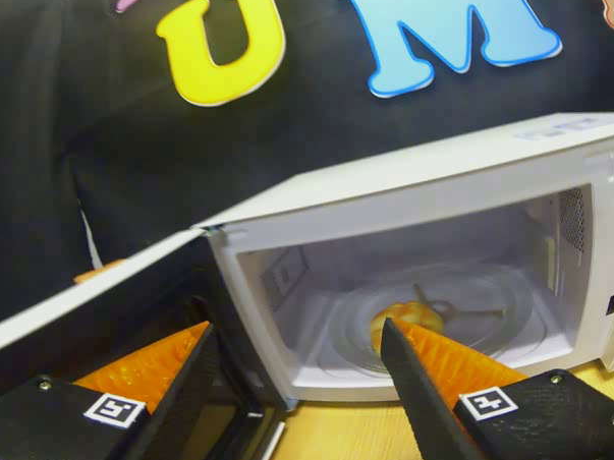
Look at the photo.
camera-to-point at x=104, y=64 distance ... 64.7 cm
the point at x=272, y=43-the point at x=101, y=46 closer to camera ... the point at x=272, y=43
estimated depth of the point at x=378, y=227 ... 17.4 cm
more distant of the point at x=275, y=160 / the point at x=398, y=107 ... the point at x=275, y=160
